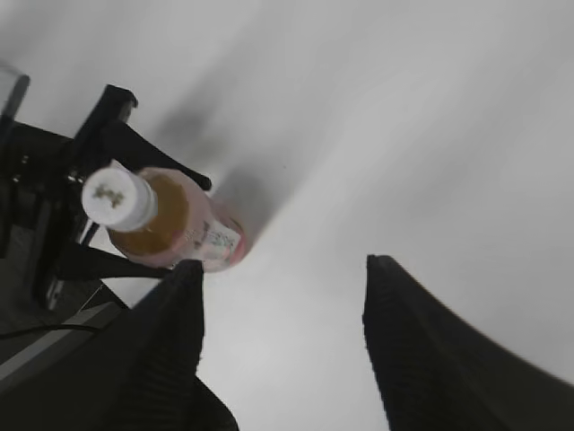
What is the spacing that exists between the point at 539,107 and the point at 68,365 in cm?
43.3

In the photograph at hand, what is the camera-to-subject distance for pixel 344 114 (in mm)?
427

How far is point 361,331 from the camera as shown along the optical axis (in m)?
0.400

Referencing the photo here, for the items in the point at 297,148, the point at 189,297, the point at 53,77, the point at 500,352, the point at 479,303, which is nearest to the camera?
the point at 500,352

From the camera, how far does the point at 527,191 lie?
0.392m

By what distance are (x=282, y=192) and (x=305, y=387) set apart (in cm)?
18.0

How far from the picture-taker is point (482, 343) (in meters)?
0.078

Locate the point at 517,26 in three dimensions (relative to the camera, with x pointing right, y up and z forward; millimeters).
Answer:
(212, 160, 412)

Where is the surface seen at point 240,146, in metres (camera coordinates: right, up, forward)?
(-0.048, 0.052, 0.441)

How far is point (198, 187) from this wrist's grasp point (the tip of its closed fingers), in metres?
0.175

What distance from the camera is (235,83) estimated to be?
1.479 feet

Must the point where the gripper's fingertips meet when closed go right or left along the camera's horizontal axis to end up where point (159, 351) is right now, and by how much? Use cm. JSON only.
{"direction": "left", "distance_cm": 2.4}

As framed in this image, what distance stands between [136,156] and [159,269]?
7.5cm

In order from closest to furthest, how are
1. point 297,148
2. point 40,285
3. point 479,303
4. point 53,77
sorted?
point 40,285
point 479,303
point 297,148
point 53,77

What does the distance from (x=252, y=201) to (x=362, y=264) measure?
12.2 cm

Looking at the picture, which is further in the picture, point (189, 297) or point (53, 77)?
point (53, 77)

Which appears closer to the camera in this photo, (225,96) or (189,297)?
(189,297)

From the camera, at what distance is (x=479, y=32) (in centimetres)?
41.7

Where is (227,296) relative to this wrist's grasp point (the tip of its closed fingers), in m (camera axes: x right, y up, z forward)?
(-0.058, -0.069, 0.302)

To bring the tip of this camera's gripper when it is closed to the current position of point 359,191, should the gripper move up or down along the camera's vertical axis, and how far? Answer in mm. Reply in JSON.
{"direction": "up", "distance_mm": 32}

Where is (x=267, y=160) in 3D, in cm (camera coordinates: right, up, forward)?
(-2.1, 3.8, 43.4)

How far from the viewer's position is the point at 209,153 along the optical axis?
0.446 metres

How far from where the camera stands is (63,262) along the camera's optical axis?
277mm

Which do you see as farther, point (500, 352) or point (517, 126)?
point (517, 126)

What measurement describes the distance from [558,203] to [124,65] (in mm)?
445

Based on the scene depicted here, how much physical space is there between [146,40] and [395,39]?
0.261m

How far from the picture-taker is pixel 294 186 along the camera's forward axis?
427 millimetres
